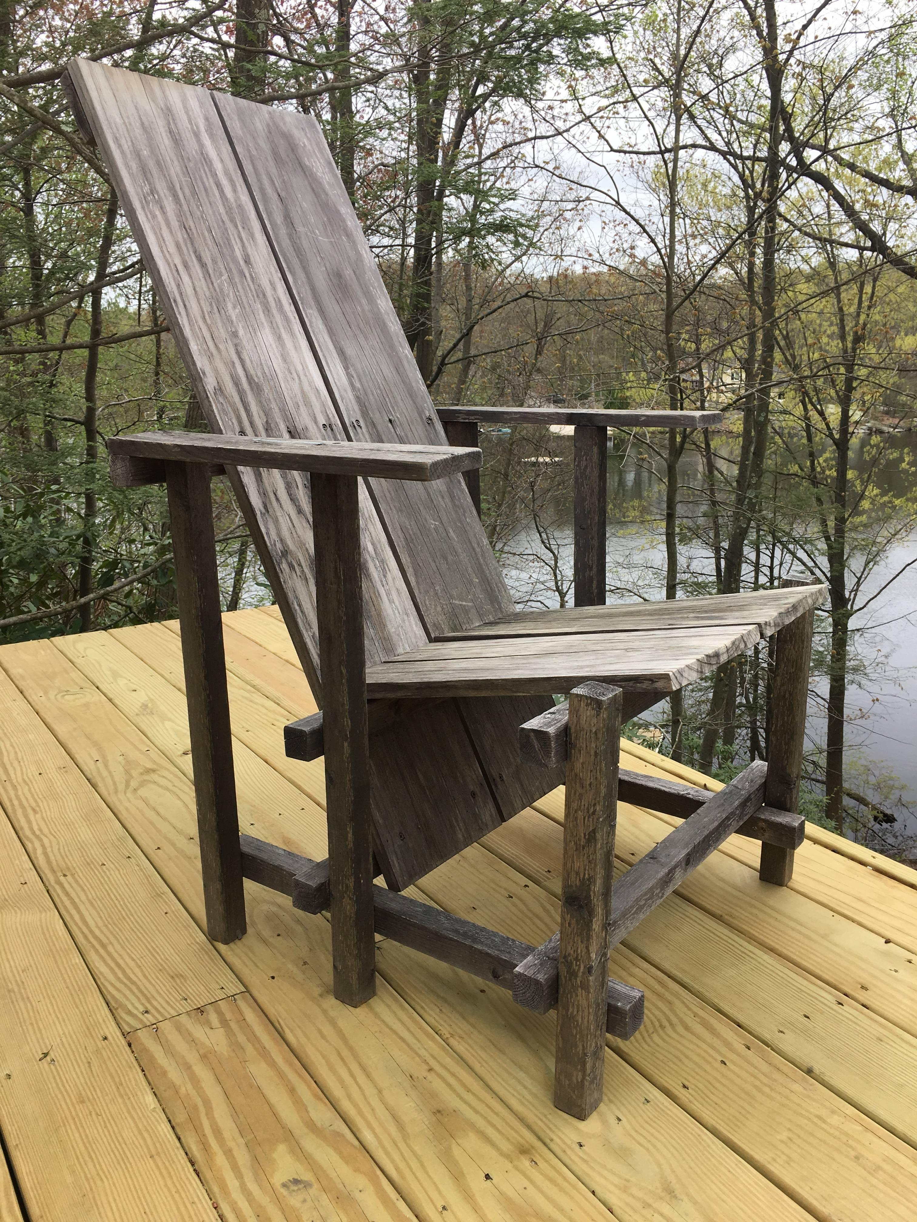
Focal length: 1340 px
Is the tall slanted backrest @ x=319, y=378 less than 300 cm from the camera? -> yes
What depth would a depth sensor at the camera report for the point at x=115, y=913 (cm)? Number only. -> 141
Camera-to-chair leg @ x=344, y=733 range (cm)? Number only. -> 119
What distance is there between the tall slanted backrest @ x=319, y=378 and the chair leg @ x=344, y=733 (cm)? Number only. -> 46
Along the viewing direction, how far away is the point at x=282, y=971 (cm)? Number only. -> 132
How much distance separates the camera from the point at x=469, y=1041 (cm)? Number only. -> 122
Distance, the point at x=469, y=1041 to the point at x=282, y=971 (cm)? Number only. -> 21
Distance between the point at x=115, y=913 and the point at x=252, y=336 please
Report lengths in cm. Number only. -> 62
